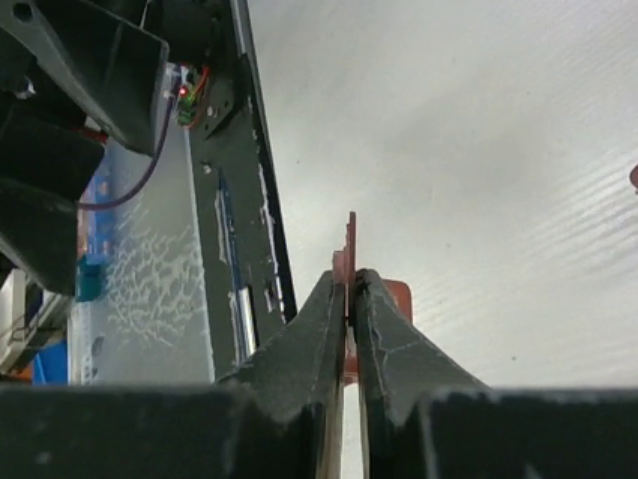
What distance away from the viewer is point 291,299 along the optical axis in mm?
439

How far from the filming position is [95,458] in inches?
1.32

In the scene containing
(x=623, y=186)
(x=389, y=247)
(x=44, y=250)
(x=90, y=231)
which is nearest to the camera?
(x=623, y=186)

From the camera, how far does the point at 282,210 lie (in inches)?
18.07

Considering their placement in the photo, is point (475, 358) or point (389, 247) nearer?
point (475, 358)

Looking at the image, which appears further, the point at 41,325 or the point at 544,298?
the point at 41,325

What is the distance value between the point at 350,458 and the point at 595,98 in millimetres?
255

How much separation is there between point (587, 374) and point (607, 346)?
1.6 cm

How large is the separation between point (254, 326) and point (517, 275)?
0.821 ft

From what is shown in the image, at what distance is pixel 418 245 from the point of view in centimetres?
33.7

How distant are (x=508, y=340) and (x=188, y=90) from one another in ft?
1.392

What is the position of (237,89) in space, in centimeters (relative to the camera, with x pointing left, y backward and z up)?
(7.2, -52.2, 13.4)

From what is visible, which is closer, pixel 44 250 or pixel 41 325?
pixel 44 250

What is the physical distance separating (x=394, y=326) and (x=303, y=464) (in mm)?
52

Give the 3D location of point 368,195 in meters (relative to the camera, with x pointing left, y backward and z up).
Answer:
(-0.032, -0.377, 0.028)

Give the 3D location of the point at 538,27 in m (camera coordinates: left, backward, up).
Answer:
(-0.109, -0.279, 0.105)

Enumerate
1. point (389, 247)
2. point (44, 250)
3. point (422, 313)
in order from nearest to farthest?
point (44, 250) < point (422, 313) < point (389, 247)

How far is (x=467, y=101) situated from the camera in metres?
0.314

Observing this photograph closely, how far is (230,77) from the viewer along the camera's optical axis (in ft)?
1.743

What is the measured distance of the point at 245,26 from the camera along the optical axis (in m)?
0.535

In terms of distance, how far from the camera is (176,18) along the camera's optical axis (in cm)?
52.7

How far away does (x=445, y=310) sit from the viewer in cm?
31.7

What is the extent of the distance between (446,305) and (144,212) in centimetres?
46.5
